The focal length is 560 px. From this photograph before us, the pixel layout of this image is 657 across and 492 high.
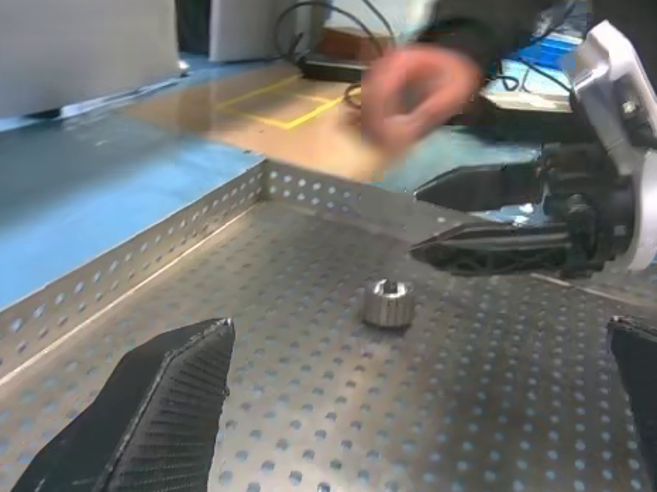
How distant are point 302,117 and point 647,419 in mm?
721

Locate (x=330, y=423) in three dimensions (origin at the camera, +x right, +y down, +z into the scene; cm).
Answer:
(0.2, 9.4, 28.7)

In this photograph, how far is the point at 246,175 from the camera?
0.494 metres

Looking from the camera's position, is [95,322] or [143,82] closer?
[95,322]

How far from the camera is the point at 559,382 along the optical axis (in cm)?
33.0

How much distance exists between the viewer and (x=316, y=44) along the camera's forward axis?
1.093m

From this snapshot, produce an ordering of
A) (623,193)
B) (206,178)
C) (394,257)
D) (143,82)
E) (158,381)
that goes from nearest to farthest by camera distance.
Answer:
1. (158,381)
2. (623,193)
3. (394,257)
4. (206,178)
5. (143,82)

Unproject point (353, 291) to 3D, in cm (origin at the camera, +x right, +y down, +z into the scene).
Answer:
(1.9, 3.3, 40.3)

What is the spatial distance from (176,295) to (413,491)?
20.7 centimetres

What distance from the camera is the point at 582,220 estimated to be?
26.6 centimetres

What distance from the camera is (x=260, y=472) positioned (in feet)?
0.841

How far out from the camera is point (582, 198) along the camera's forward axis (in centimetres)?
27.4

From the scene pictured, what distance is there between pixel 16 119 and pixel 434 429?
58.3 cm

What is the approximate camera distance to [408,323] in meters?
0.373

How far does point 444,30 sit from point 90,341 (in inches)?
15.02

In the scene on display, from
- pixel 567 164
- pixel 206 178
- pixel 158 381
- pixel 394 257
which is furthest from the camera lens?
pixel 206 178

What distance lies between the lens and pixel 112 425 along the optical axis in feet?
0.223

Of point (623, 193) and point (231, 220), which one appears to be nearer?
point (623, 193)

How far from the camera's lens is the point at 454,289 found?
1.367 ft

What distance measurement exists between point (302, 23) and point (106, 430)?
1.073m

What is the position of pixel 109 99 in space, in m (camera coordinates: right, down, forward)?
(-0.279, -0.187, 0.738)

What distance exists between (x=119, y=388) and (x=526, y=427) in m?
0.273
